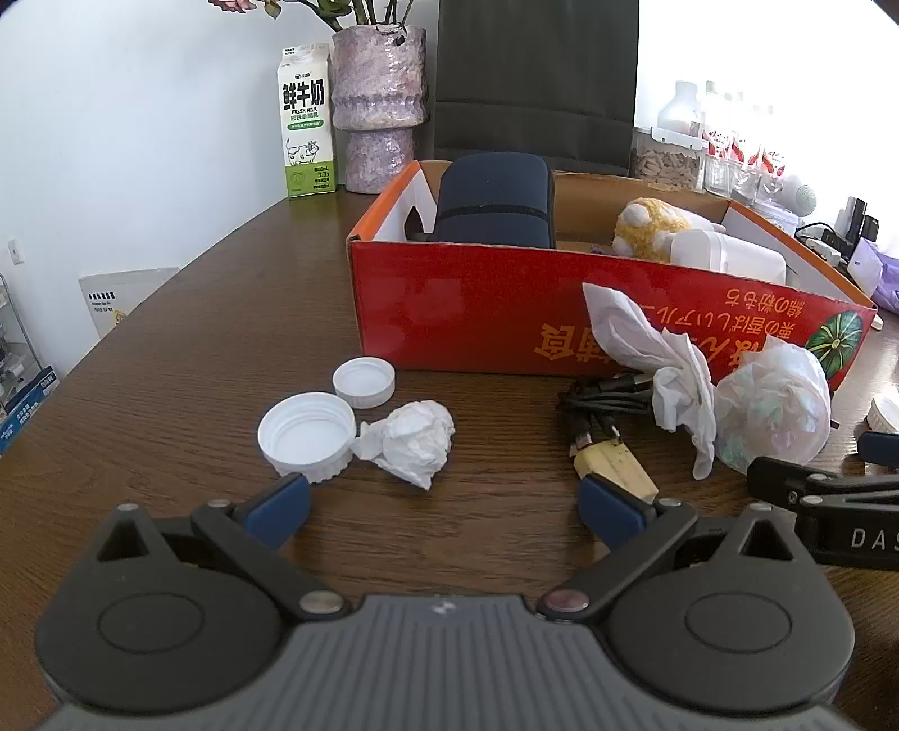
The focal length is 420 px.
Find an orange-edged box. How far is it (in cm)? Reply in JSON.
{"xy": [476, 308], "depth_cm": 19.0}
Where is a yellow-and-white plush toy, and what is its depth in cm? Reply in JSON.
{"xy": [647, 224], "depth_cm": 28.7}
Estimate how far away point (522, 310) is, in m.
0.19
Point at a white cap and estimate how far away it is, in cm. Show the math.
Pixel: (363, 382)
Endpoints: (332, 382), (394, 382)
Size in the image = 394 - 332 = 62 px
True size ≈ 3.0 cm
Distance = focal length · true size / size in the image = 420 · 3.0 / 62 = 20.3 cm
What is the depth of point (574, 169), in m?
0.48
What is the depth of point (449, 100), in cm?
45.1
